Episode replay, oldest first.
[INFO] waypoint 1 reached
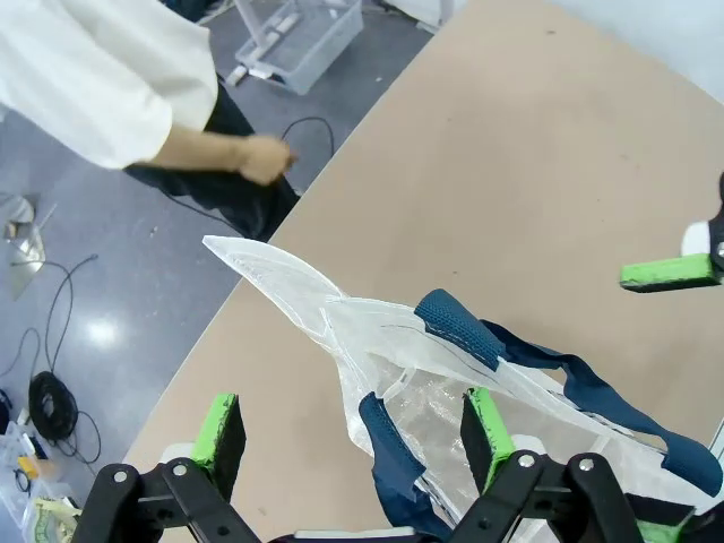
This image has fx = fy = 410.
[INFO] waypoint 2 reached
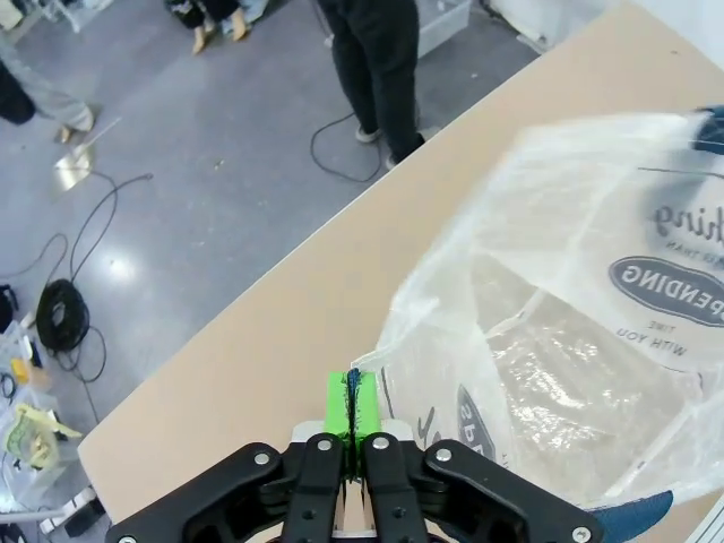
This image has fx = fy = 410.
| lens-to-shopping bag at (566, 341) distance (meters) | 0.4 |
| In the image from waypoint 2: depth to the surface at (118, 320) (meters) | 1.5 |
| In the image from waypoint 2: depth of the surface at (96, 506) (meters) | 1.3 |
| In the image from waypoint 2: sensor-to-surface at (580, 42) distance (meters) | 0.5 |
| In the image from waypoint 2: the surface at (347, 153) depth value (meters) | 1.5 |
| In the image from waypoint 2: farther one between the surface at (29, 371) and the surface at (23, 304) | surface at (23, 304) |
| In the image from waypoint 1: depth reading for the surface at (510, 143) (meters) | 0.4 |
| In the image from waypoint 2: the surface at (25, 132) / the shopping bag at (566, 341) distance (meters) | 3.3 |
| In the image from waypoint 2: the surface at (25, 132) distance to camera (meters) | 2.1 |
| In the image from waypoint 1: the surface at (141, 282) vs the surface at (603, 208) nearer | surface at (603, 208) |
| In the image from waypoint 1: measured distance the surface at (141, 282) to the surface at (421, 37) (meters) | 1.6 |
